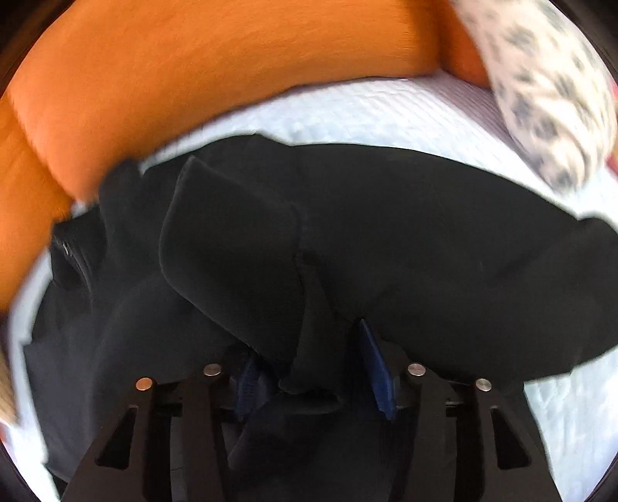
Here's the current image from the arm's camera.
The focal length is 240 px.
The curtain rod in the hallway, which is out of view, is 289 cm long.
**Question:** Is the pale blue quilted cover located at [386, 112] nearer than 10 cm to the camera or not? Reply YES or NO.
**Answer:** NO.

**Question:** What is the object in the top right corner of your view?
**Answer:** It looks like a pillow or cushion with a pale cover and a grey floral pattern.

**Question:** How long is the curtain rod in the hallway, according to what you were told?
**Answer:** The curtain rod in the hallway is 289 cm long.

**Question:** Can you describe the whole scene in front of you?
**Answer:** A crumpled black garment lies on a pale, light-blue cover, with my gripper's dark fingers reaching in from the bottom. Behind it are a large orange cushion-like object and a pale patterned one.

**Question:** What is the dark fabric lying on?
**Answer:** A pale blue cover

